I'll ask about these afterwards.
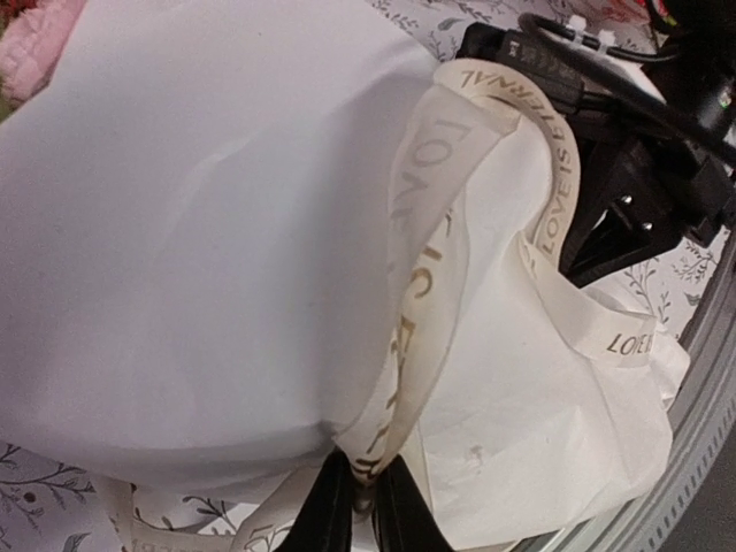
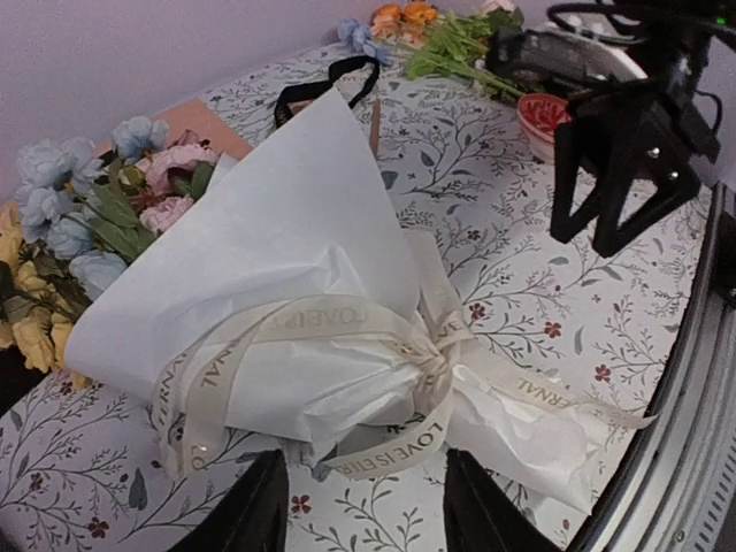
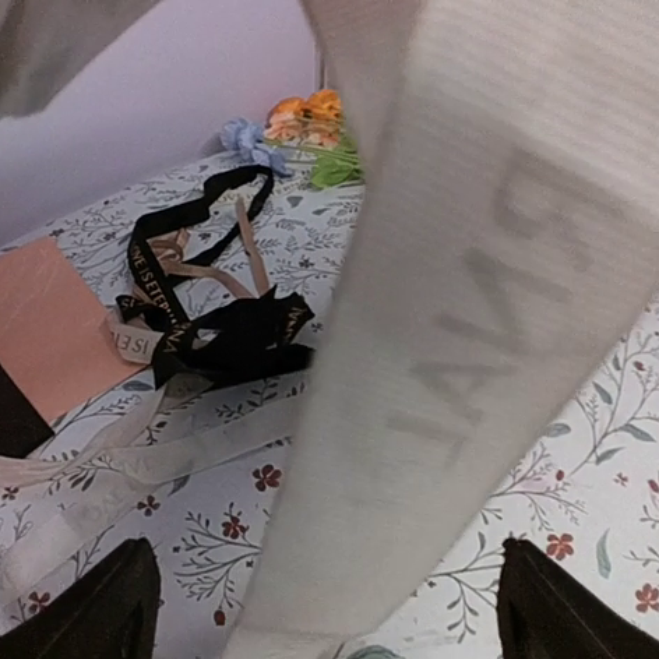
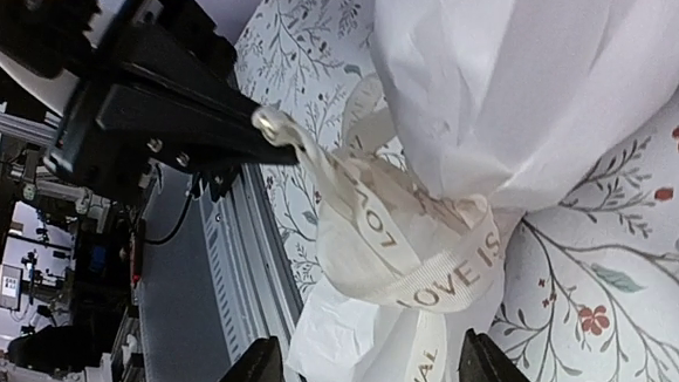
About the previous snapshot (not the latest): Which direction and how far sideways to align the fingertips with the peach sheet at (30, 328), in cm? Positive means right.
-24.5
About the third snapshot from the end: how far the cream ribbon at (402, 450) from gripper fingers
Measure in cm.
13.8
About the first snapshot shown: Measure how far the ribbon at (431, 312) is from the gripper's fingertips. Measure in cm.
4.5
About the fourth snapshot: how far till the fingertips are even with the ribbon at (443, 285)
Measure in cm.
4.5
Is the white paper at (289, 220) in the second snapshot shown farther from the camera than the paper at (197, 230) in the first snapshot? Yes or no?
yes
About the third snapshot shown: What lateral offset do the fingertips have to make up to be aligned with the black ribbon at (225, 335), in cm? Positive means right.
-7.0
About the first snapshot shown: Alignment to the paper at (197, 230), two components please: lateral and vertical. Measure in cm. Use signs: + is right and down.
(-5.9, -4.4)
